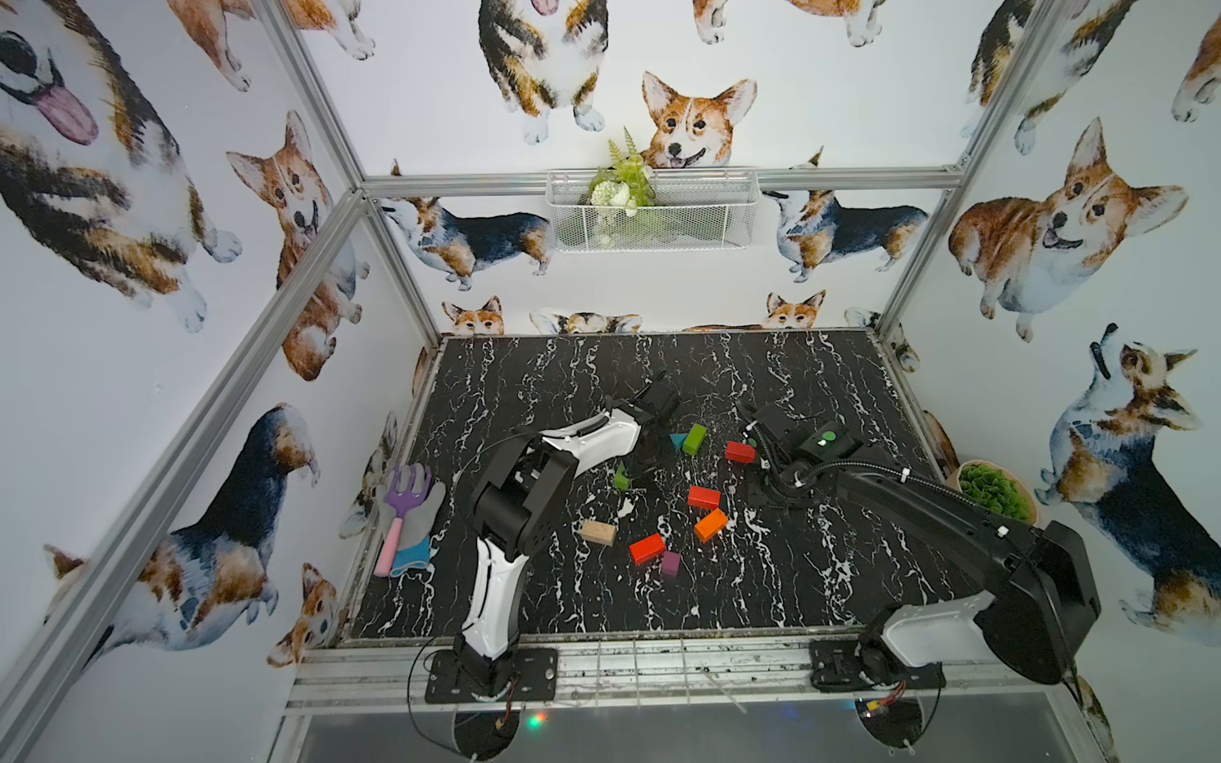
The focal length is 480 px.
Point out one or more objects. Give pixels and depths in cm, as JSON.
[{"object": "red block small", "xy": [739, 453], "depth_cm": 99.3}, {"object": "red block", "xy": [700, 498], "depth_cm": 92.3}, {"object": "natural wood block", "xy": [601, 533], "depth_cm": 87.7}, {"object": "red block", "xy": [644, 550], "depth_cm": 85.6}, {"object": "purple cube block", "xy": [672, 561], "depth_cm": 86.2}, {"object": "orange block", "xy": [712, 525], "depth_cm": 88.8}]
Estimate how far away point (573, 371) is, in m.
1.169
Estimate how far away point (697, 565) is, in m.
0.865
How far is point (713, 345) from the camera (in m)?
1.225
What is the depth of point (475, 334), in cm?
127.9
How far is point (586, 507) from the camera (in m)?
0.940
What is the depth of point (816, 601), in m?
0.829
